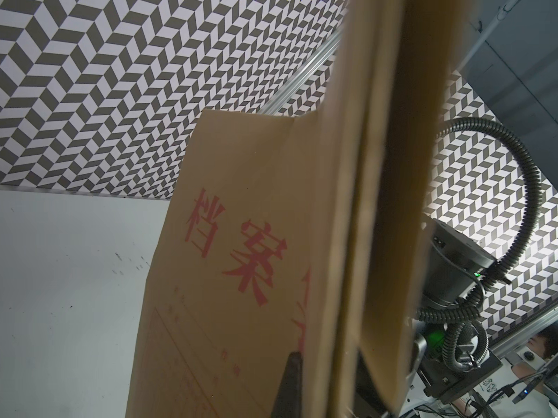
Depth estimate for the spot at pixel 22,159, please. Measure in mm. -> That's 438 millimetres.
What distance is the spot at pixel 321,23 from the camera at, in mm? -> Approximately 669 millimetres.
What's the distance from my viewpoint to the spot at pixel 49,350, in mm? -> It's 330 millimetres away.
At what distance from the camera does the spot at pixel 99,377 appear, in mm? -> It's roughly 348 millimetres from the lens.
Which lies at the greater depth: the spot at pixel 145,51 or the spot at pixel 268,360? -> Looks like the spot at pixel 145,51.
